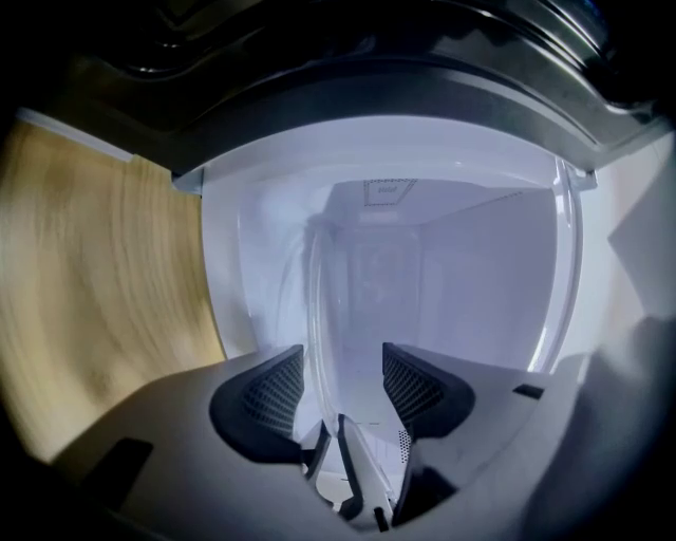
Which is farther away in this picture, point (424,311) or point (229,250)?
Point (424,311)
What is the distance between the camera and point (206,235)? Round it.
3 inches
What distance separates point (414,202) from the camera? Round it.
8 inches
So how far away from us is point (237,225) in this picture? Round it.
3 inches
